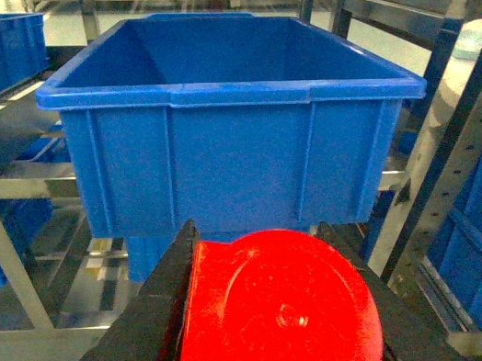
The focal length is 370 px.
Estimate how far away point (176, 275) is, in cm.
7.4
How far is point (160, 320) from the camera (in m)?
0.063
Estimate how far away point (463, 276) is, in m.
0.716
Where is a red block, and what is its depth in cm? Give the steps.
Pixel: (280, 297)
Opposite edges: (189, 295), (372, 295)
Size in pixels = 372 - 189 = 183 px
Actual size ~ 3.2 cm
Distance from the camera = focal length * actual size / size in pixels = 370 * 3.2 / 183 = 6.5 cm
